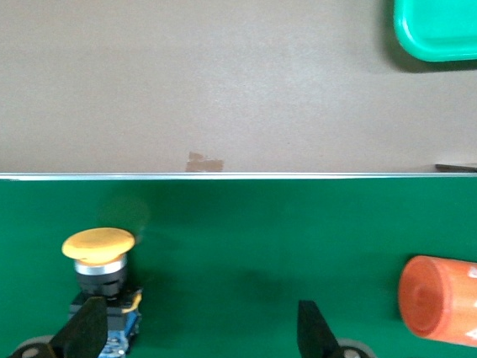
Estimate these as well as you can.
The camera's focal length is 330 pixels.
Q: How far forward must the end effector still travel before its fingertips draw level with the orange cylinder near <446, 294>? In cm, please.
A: In the gripper's forward direction, the gap from the tips to the orange cylinder near <446, 294> measures 1.2 centimetres.
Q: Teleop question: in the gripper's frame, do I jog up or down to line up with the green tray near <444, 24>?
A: In the gripper's own frame, the vertical direction toward the green tray near <444, 24> is up.
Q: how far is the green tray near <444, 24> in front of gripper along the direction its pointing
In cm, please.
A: The forward offset of the green tray near <444, 24> from the gripper's fingertips along the tool axis is 9.9 centimetres.
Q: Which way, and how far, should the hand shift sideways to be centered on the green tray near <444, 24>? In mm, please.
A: The side offset from the fingertips to the green tray near <444, 24> works out to 176 millimetres right.
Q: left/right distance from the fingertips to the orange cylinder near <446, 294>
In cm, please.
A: The left/right gap between the gripper fingers and the orange cylinder near <446, 294> measures 13.1 centimetres right.
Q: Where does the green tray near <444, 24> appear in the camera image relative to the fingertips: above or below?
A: In the camera image, the green tray near <444, 24> is above the fingertips.
